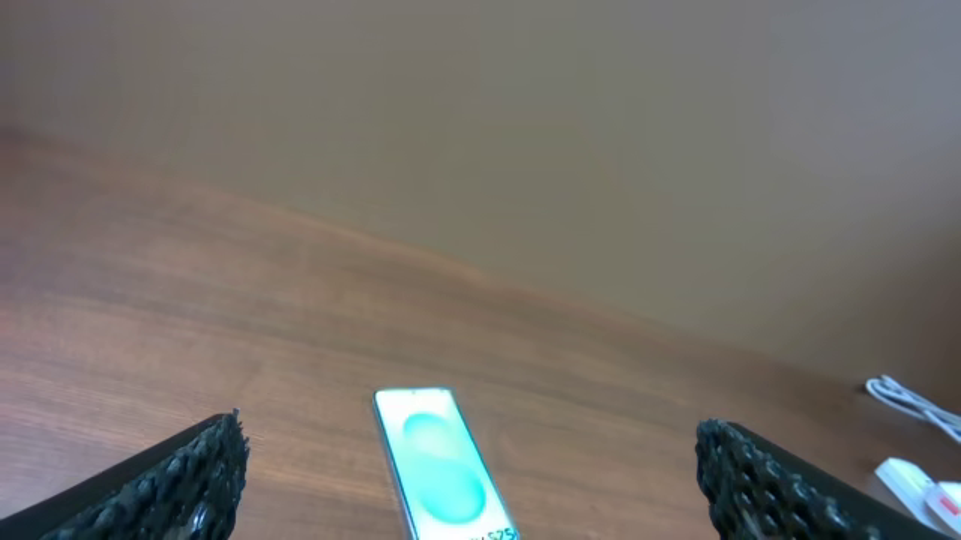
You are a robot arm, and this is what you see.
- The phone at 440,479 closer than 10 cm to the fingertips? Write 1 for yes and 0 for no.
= 0
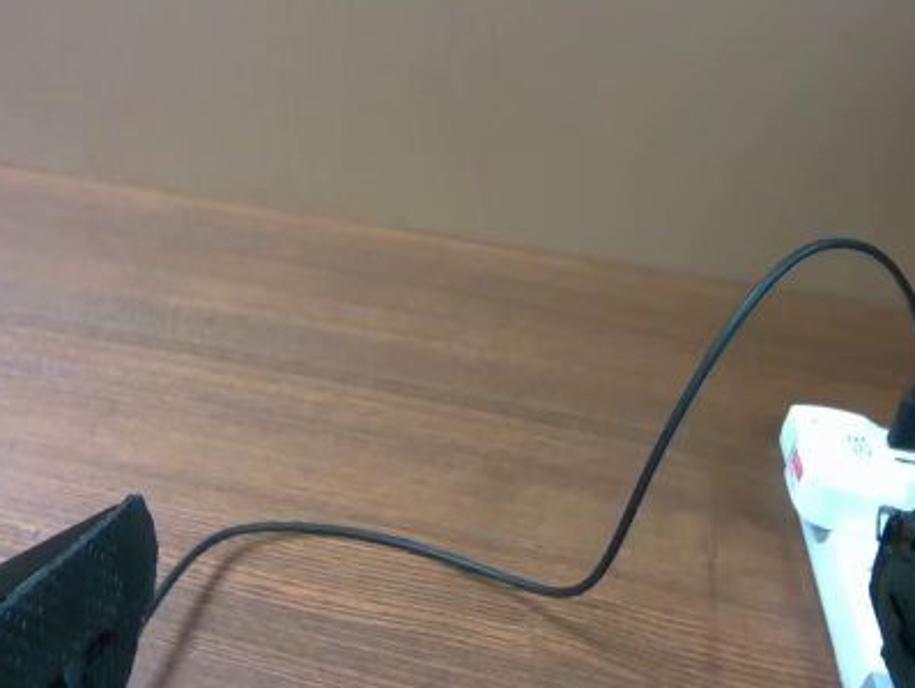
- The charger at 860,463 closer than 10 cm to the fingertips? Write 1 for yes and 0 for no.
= 0
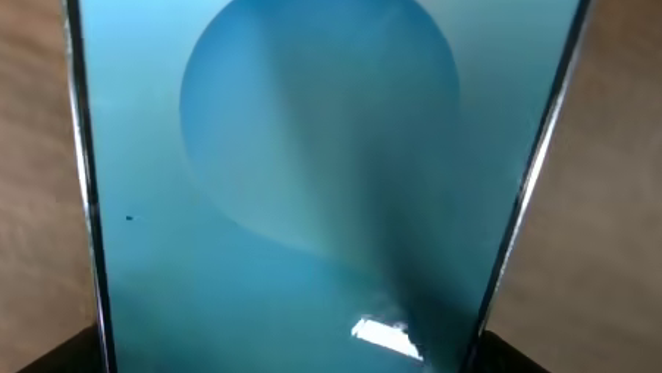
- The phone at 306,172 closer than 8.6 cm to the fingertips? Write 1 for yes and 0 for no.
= 1
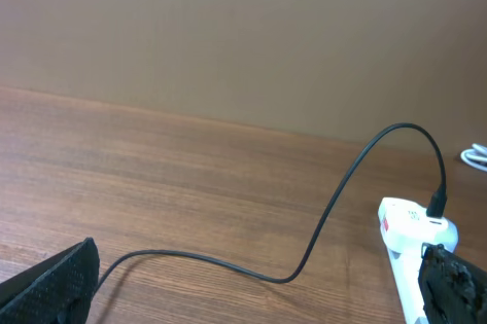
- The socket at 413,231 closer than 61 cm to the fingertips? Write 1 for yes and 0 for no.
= 1
